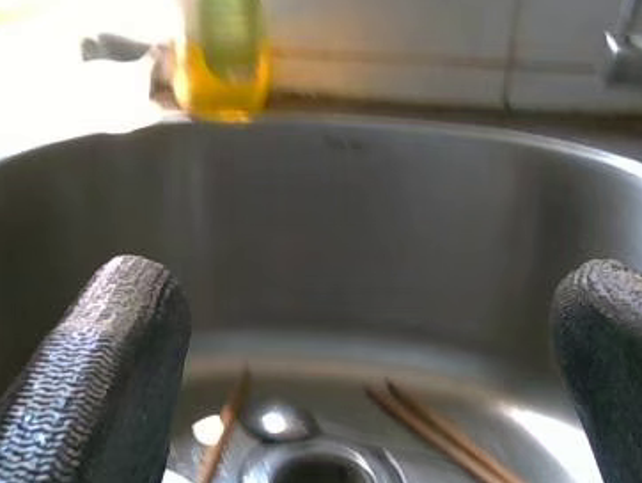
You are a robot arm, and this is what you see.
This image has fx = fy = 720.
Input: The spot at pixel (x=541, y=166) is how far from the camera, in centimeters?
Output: It's roughly 49.7 centimeters from the lens.
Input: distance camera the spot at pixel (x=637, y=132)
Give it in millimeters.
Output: Roughly 517 millimeters.
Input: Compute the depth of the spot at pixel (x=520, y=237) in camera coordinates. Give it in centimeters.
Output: Maybe 51.5 centimeters.
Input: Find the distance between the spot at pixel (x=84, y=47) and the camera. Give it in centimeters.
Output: The camera is 56.6 centimeters from the spot at pixel (x=84, y=47).
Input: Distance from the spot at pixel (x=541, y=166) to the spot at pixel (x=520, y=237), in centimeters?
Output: approx 5.3 centimeters
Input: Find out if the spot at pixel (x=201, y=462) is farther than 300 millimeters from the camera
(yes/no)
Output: yes
